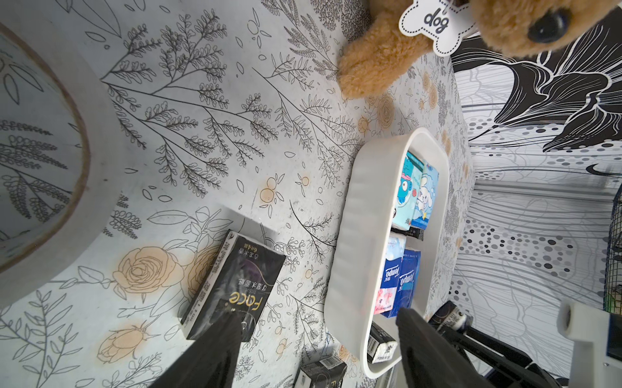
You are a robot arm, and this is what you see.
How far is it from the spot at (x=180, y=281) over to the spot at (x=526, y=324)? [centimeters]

93 centimeters

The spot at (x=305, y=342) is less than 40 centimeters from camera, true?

yes

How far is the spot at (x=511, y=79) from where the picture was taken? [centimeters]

Depth: 45 centimeters.

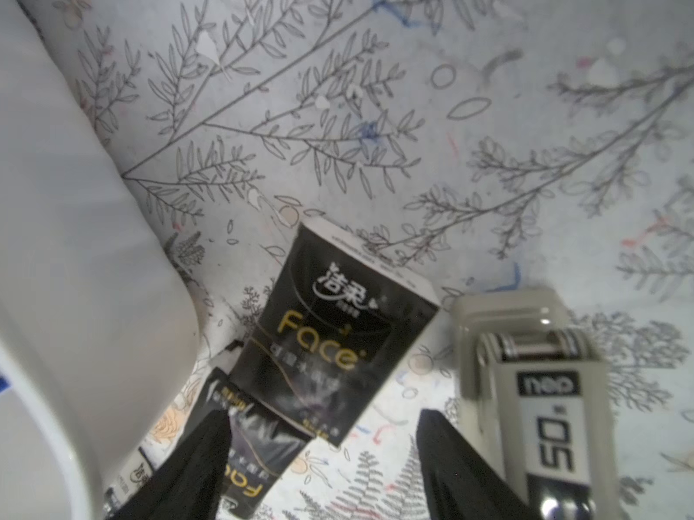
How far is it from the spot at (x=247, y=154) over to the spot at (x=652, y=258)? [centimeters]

13 centimeters

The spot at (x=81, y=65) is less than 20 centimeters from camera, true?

yes

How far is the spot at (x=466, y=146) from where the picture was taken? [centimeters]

Depth: 9 centimeters.

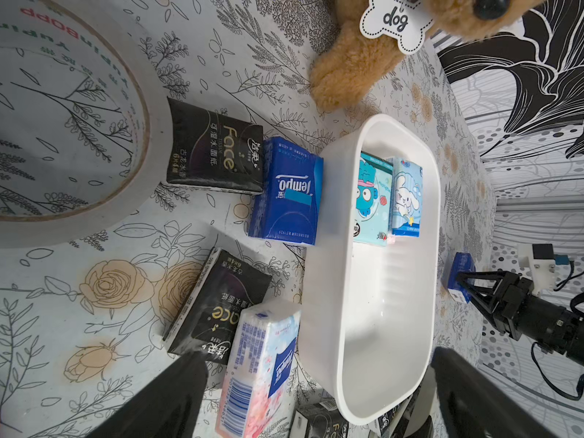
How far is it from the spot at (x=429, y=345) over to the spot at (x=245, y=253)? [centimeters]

23 centimeters

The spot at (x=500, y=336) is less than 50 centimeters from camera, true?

no

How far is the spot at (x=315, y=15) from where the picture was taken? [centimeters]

Depth: 25 centimeters.

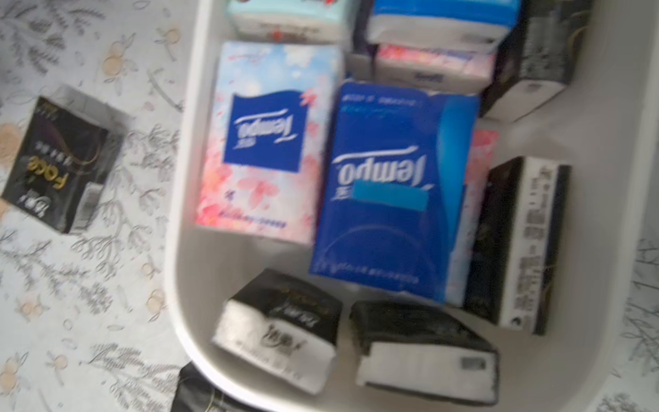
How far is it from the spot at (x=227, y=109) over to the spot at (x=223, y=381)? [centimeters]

10 centimeters

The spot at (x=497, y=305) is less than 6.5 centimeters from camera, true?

no

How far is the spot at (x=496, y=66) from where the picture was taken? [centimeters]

Depth: 17 centimeters.

